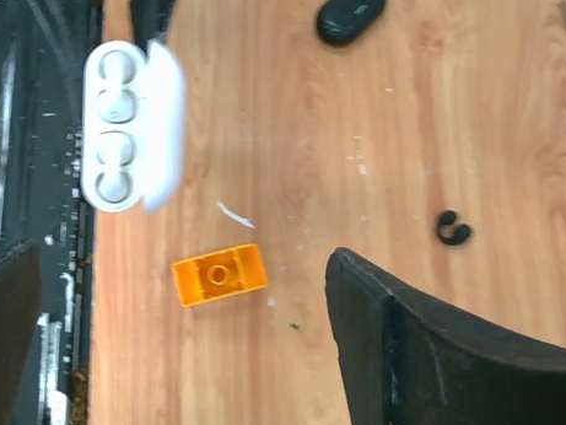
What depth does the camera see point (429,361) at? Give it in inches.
3.4 in.
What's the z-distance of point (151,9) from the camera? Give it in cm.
19.4 cm.
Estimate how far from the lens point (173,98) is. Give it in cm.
18.8 cm.
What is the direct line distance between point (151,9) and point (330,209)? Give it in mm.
253 mm.
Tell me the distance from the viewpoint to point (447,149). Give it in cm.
43.4 cm.
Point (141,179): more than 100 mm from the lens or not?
Yes.
